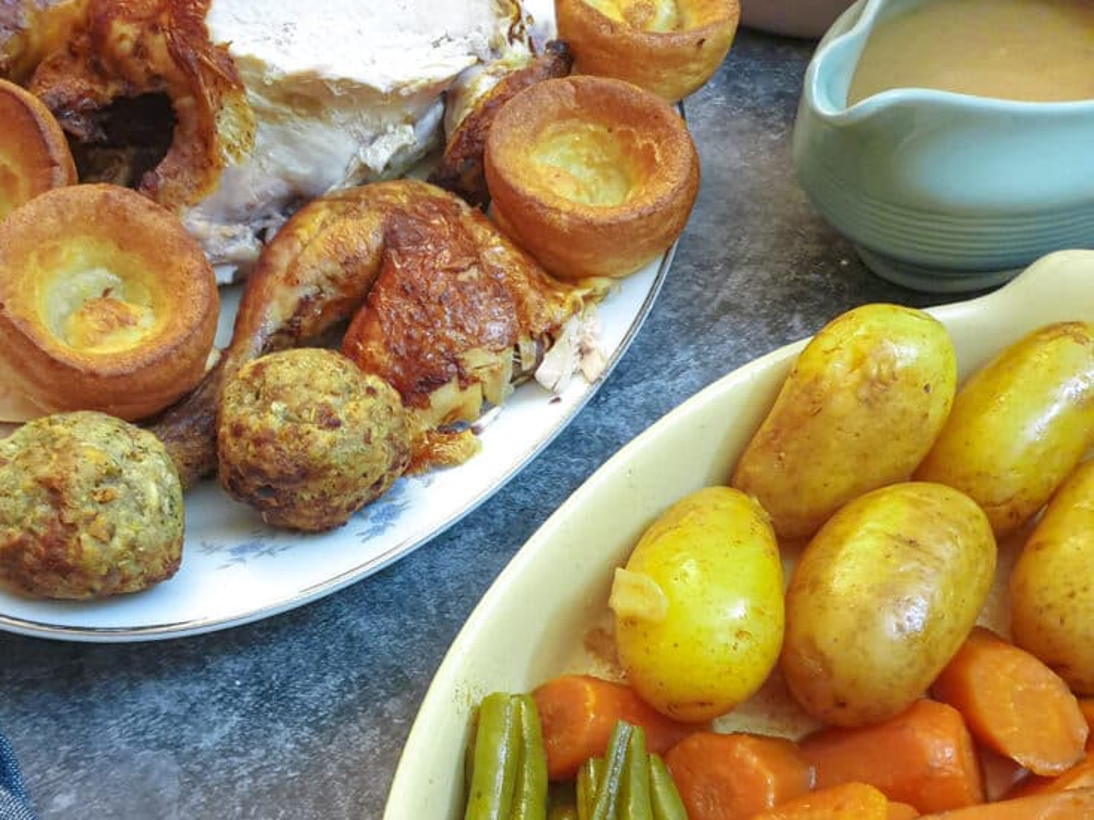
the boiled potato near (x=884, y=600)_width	43 millimeters
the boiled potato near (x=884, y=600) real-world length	64 millimeters
